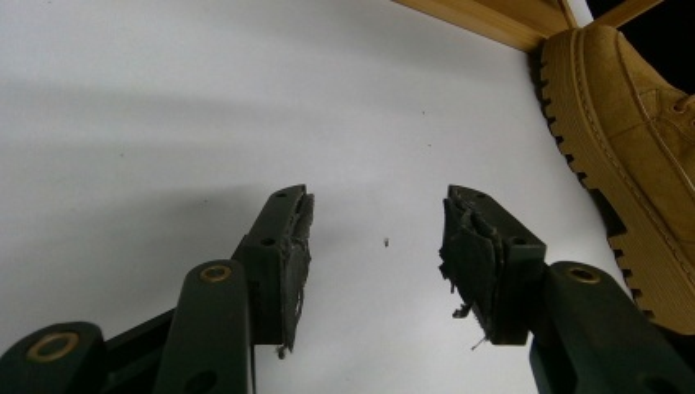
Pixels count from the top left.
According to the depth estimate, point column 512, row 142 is 11 in from the camera.
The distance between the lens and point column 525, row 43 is 13 in.
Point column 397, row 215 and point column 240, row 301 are 5 in apart.
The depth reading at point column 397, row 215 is 7 in.
